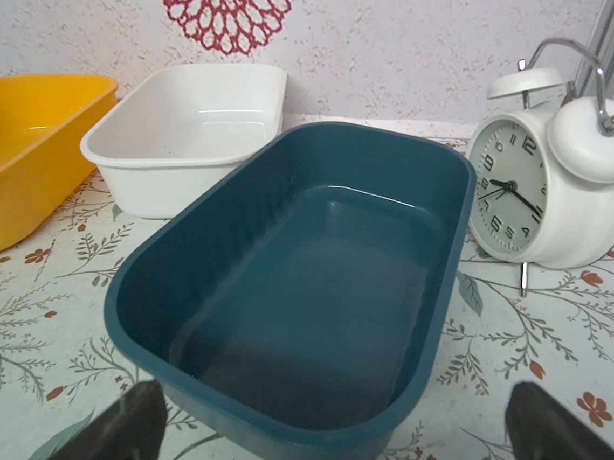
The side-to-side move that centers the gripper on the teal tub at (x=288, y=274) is 3.8 centimetres to the left.
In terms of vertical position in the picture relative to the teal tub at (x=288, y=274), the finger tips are further down.
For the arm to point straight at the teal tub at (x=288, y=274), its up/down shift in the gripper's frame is 8.5 centimetres down.
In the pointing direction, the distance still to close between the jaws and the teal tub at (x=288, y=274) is 16.2 centimetres.
